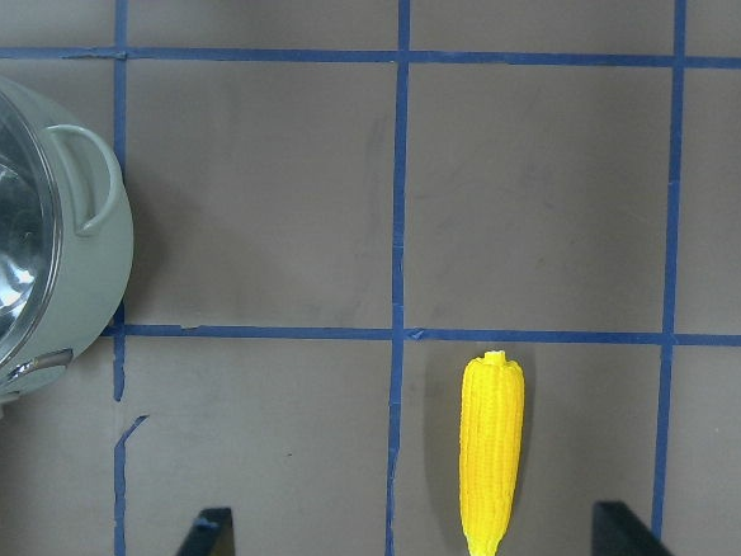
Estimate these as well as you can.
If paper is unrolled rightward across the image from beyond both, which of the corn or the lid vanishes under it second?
the corn
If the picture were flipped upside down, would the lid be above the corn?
no
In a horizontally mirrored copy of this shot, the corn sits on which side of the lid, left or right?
left
